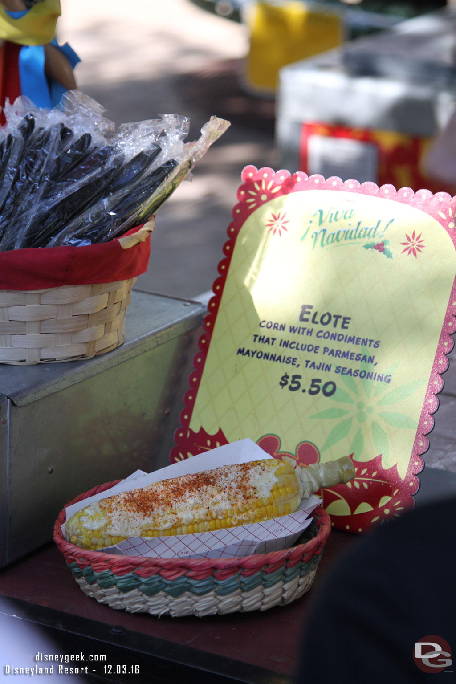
Question: Looking at the grilled corn on cob seen at (202, 502), how wide is it? Answer in a sentence.
Answer: The grilled corn on cob seen at (202, 502) measures 1.6 inches across.

Question: Range to the green and tan woven basket seen at (197, 575)? Answer in a sentence.
Answer: The picture puts the green and tan woven basket seen at (197, 575) at a depth of 28.6 inches.

Question: The corn husk handle — depth? Answer in a sentence.
Answer: The distance from the camera to the corn husk handle is 31.7 inches.

Question: Distance of the corn husk handle seen at (324, 474) relative to the green and tan woven basket seen at (197, 575)? Answer in a sentence.
Answer: A string stretched from the green and tan woven basket seen at (197, 575) to the corn husk handle seen at (324, 474) would measure 5.2 inches.

Question: How much distance separates the camera from the grilled corn on cob seen at (202, 502)? Answer in a sentence.
Answer: In camera coordinates, the grilled corn on cob seen at (202, 502) has a depth of 30.6 inches.

